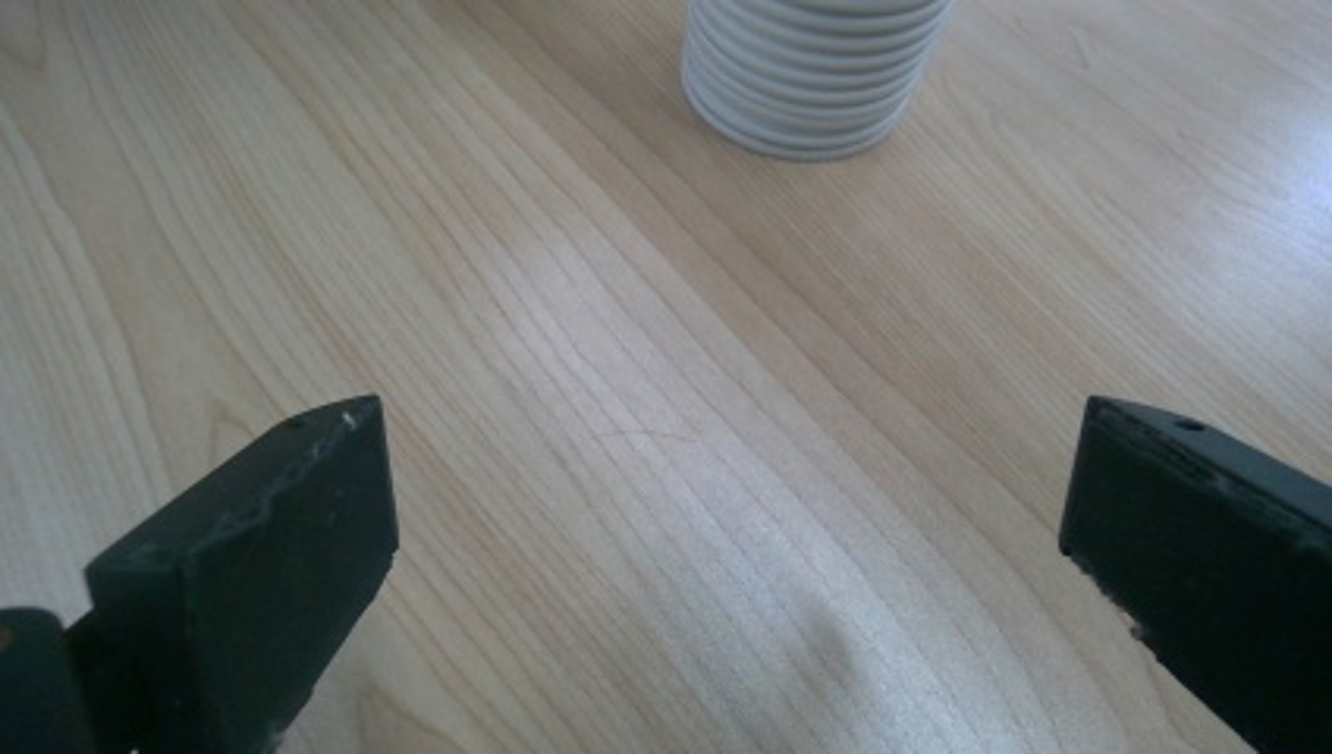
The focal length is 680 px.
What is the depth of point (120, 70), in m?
0.20
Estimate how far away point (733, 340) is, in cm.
17.3
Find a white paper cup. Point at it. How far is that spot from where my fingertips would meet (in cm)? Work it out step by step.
Where the fingertips would meet: pixel (718, 428), depth ~ 11.2 cm
White paper cup: pixel (802, 67), depth ~ 17.7 cm
Forward = object depth - fingertip depth = 17.7 - 11.2 = 6.5 cm
Right of the fingertips ~ 2.7 cm
Down from the fingertips ~ -8.9 cm
Distance = sqrt(forward**2 + right**2 + down**2) = sqrt(6.5**2 + 2.7**2 + (-8.9)**2) = 11.3 cm
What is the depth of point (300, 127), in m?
0.20
